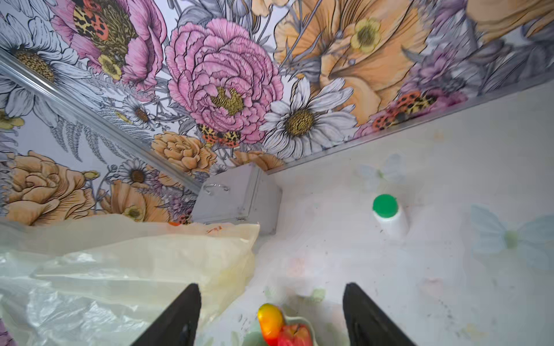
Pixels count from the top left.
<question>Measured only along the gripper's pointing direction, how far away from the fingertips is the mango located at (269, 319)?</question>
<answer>~16.9 cm</answer>
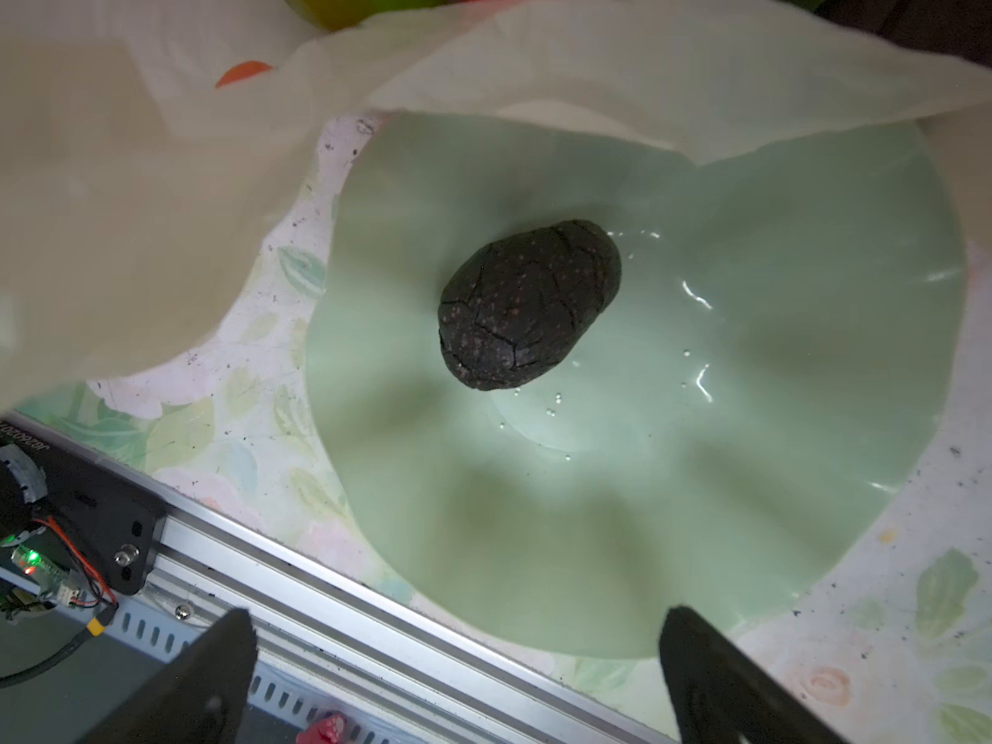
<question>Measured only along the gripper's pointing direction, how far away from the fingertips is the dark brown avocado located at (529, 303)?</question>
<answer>~8.9 cm</answer>
